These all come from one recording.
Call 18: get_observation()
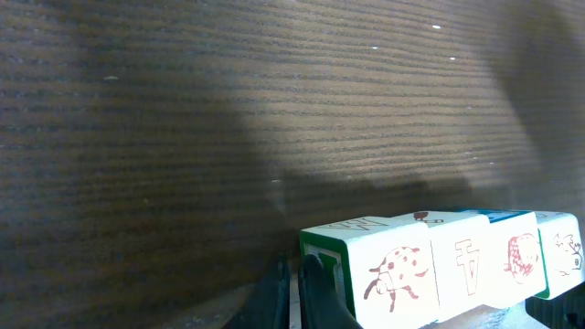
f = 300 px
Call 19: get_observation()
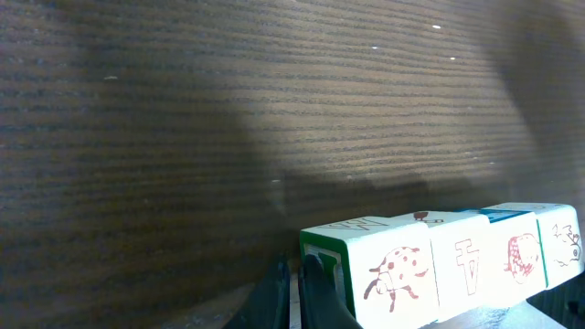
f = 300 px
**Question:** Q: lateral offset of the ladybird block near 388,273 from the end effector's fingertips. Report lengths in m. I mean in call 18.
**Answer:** 0.026 to the right

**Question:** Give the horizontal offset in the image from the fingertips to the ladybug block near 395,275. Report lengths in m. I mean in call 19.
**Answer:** 0.029 to the right

